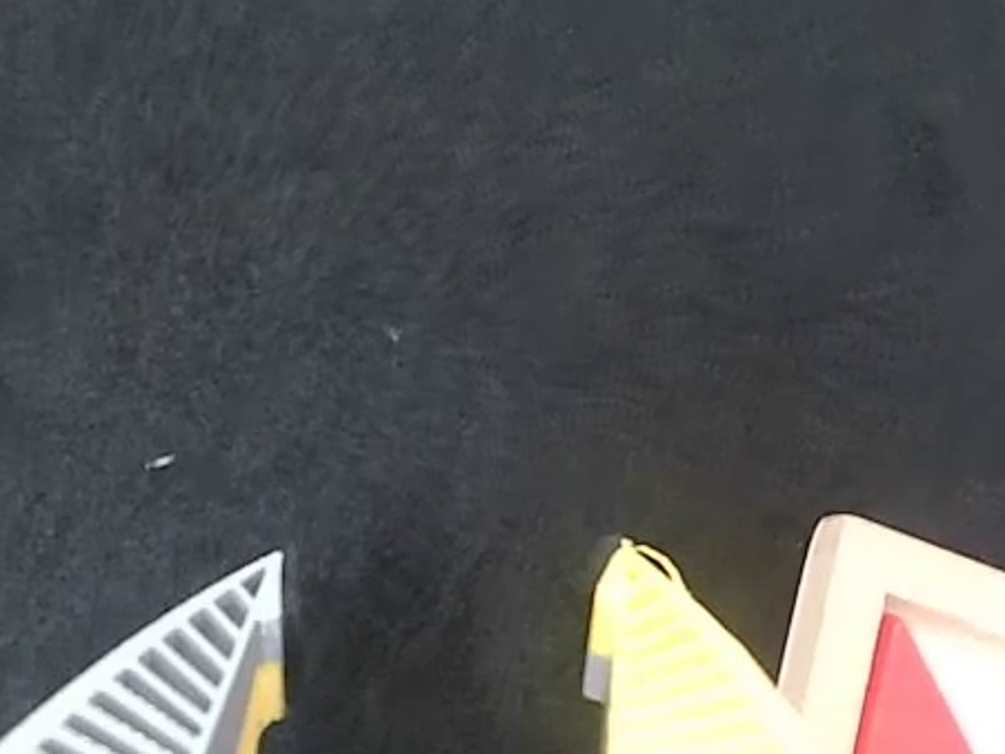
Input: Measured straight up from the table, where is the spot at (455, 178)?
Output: 0.0 cm
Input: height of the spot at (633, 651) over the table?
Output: 3.7 cm
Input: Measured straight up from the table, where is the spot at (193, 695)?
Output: 4.1 cm
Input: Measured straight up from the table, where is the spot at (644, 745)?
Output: 5.1 cm
